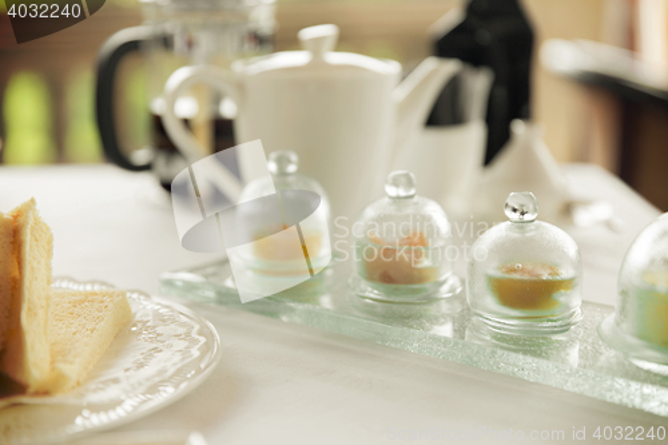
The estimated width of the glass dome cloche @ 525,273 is 62 millimetres.
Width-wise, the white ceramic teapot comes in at 192 millimetres.
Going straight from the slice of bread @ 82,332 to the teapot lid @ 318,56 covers 311 millimetres.
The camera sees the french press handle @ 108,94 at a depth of 866 millimetres.
